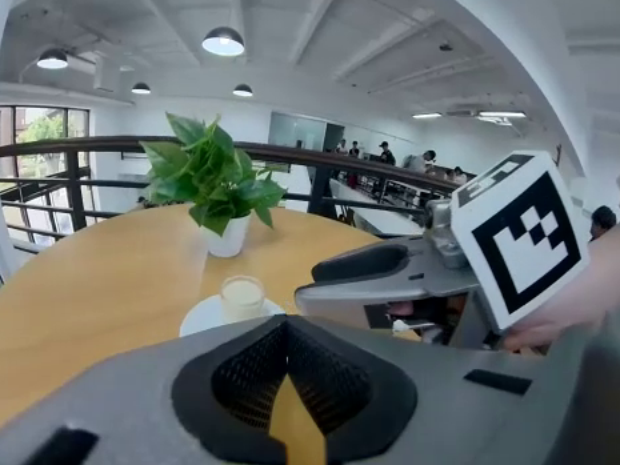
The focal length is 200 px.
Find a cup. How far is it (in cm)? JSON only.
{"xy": [242, 295], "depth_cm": 22.1}
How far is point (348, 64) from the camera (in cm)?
428.2
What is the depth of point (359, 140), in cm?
630.6
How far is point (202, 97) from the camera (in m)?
5.072
